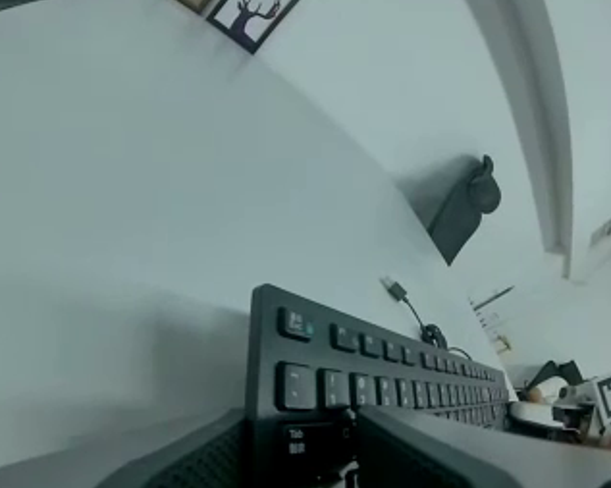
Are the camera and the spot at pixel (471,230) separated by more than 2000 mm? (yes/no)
No
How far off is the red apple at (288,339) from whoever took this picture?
No red apple visible
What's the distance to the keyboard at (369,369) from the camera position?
114 mm
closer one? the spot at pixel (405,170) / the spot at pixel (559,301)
The spot at pixel (405,170)
